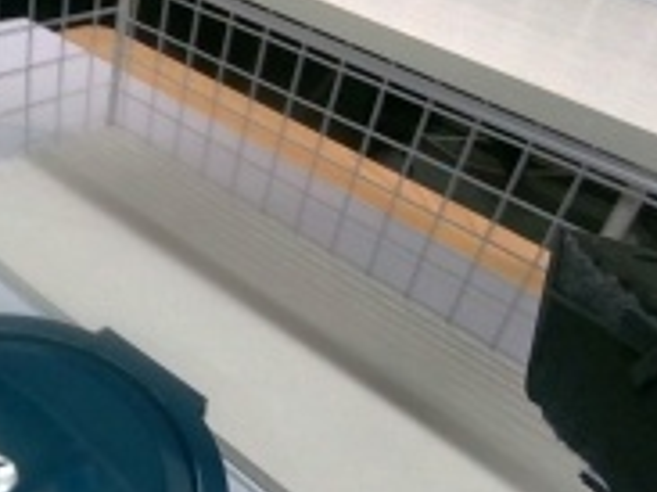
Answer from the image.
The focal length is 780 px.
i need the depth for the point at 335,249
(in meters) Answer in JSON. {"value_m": 0.475}
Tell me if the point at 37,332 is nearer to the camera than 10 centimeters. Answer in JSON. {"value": false}
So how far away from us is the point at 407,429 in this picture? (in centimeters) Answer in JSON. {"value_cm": 36.0}
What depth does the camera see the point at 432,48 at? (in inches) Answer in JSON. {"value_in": 8.6}
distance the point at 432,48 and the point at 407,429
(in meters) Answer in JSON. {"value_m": 0.195}
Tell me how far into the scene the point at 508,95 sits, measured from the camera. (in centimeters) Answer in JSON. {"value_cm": 21.3}
